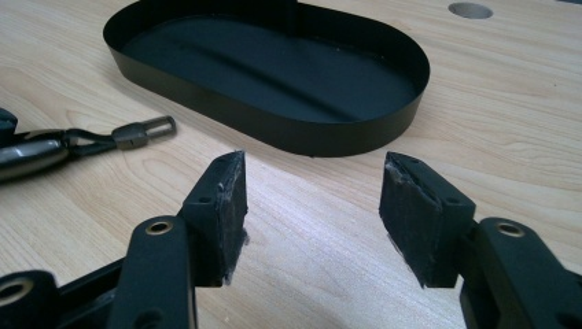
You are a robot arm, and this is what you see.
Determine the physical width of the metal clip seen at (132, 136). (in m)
About 0.015 m
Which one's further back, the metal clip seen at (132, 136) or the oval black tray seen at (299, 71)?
The oval black tray
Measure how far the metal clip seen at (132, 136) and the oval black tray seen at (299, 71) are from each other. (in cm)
About 14.6 cm
